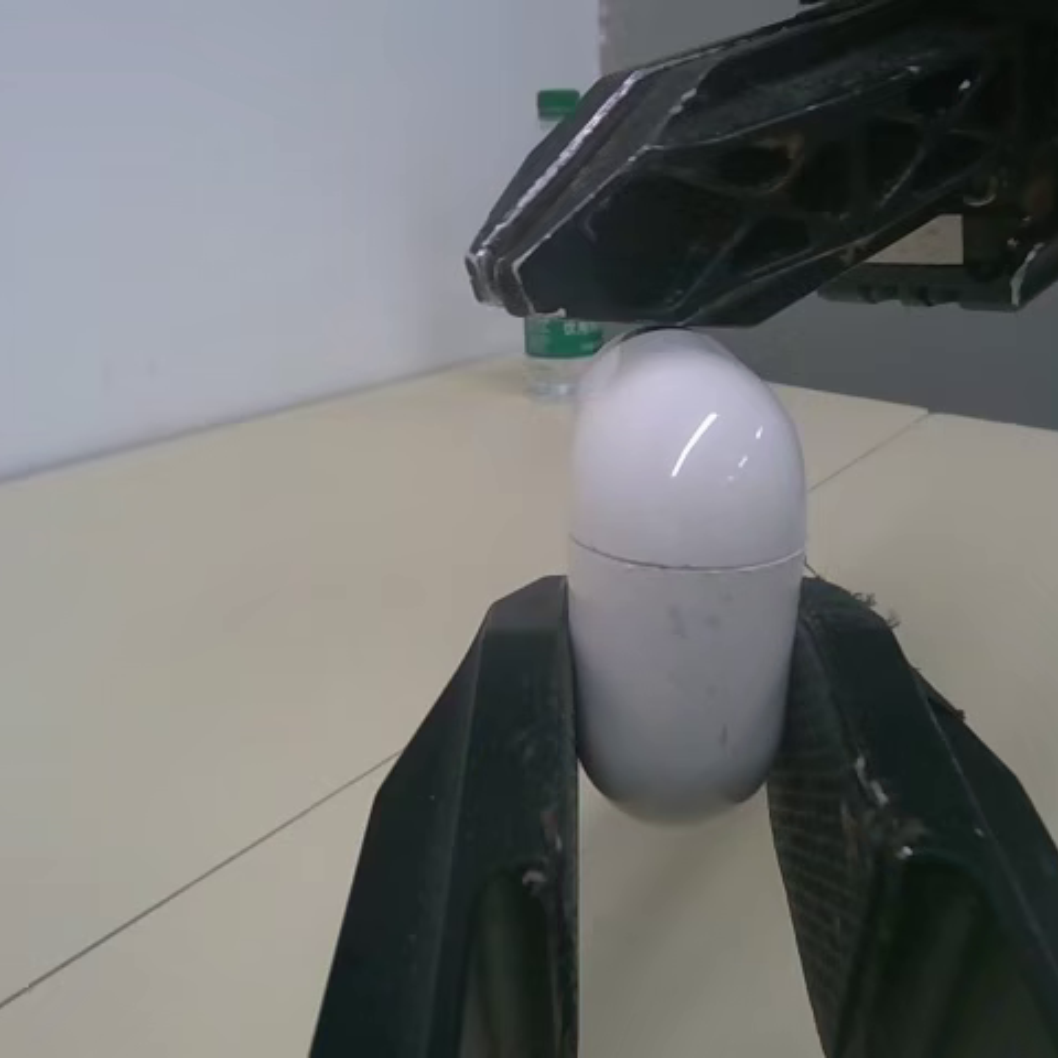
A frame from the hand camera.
The camera defines the axes x right, y up, z backward. What's the position of the lid relative to it in centimetres?
Answer: 0.8, 0.6, -7.0
